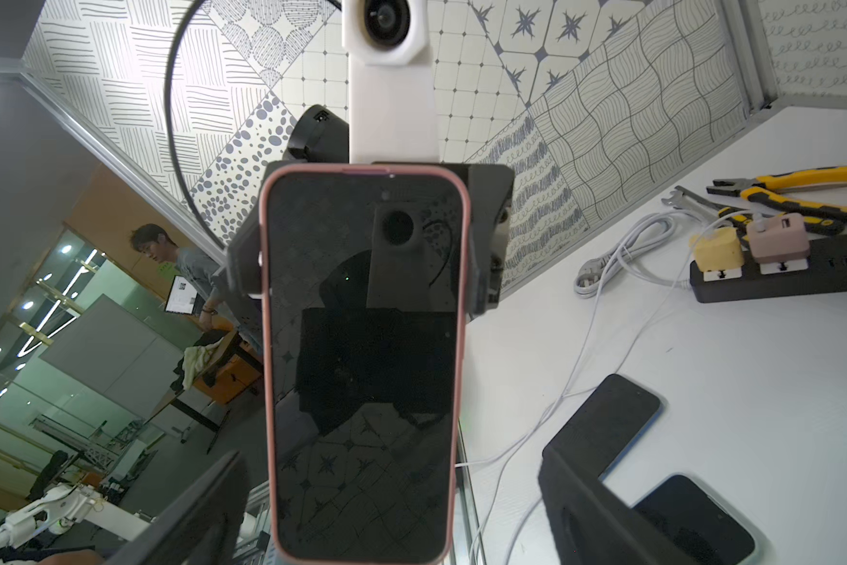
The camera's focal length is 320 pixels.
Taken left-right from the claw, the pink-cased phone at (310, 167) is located 28 mm left.
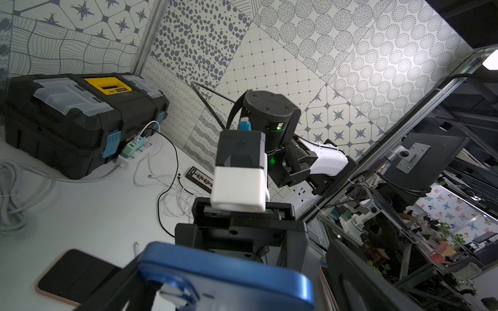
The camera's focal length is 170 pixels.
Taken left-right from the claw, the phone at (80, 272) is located 323 mm left.
